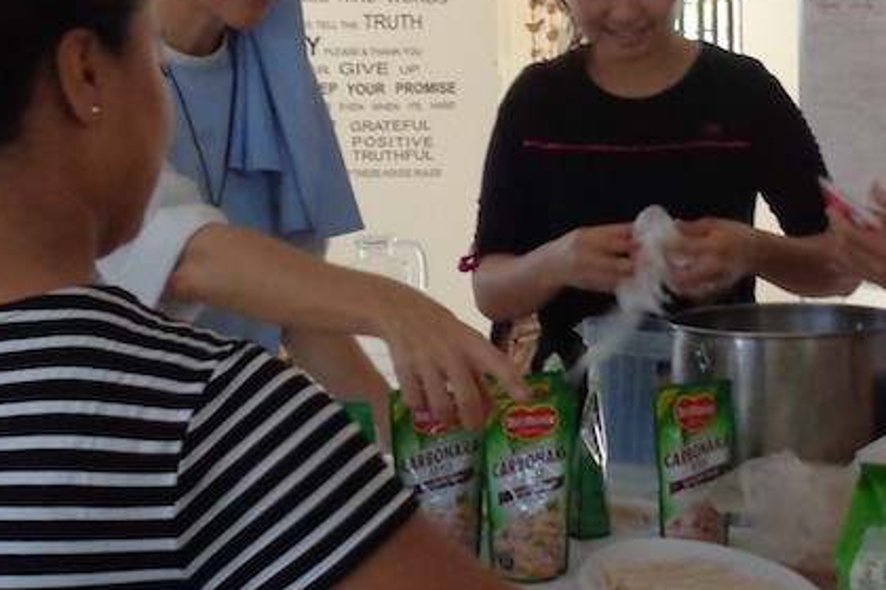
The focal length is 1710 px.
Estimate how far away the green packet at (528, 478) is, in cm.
157.9
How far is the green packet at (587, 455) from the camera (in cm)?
179.1
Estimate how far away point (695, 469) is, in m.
1.65
